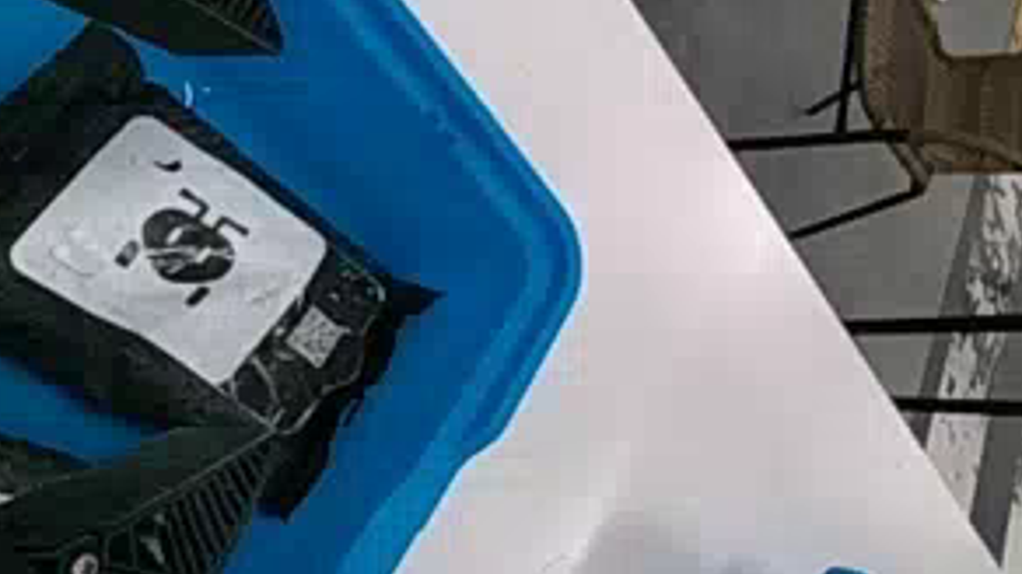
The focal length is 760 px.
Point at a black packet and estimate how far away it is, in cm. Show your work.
Position in the image: (89, 141)
Edge pixels: (78, 389), (234, 148)
Apparent span = sqrt((234 - 78)^2 + (389 - 148)^2) = 287 px
True span ≈ 8.0 cm
Depth = focal length * true span / apparent span = 760 * 8.0 / 287 = 21.2 cm
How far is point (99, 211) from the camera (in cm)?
19.8
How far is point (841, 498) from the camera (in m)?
0.500
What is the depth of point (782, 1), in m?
2.063
